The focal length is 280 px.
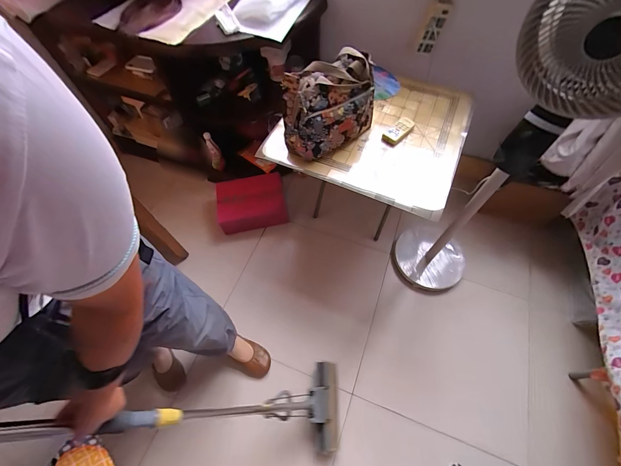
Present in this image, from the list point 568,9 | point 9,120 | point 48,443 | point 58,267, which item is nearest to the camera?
point 9,120

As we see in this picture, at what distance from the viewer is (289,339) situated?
3.729ft

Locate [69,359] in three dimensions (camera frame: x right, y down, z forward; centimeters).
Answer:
(-31.8, 16.7, 36.7)

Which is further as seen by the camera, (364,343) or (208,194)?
(208,194)

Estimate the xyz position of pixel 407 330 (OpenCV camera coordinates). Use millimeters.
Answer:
(383, 382, 1090)

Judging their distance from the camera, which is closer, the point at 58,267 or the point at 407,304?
the point at 58,267

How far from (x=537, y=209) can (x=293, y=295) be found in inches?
44.87

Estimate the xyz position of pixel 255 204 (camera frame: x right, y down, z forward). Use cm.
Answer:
(-24.4, -12.5, 124.2)

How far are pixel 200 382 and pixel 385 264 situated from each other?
0.876 metres

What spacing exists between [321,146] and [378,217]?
20.20 inches

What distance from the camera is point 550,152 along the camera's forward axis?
97.2 centimetres

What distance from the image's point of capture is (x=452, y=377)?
1.006 metres

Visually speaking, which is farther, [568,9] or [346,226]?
[346,226]

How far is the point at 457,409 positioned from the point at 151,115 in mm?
1663

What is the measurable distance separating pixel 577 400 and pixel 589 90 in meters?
1.081

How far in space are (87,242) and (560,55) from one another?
70.1cm

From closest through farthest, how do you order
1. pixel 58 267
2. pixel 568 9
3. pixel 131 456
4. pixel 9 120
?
1. pixel 9 120
2. pixel 58 267
3. pixel 568 9
4. pixel 131 456

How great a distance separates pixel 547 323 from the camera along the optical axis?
1153 millimetres

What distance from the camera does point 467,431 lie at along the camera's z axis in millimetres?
939

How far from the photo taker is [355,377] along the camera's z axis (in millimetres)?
1031

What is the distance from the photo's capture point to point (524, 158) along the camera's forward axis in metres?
0.719

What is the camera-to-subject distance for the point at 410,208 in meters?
0.816

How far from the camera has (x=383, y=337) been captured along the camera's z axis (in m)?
1.091
